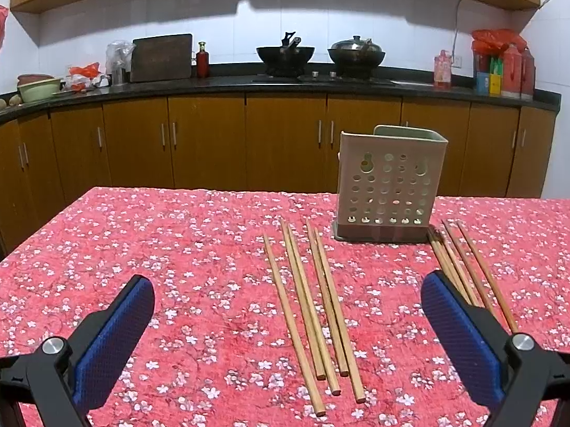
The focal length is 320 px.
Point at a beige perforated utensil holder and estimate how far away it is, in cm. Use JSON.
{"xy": [392, 168], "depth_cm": 37.2}
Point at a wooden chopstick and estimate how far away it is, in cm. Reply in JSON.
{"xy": [319, 410], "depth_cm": 18.1}
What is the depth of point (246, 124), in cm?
148.0
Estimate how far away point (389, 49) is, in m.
1.898
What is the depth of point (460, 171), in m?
1.604
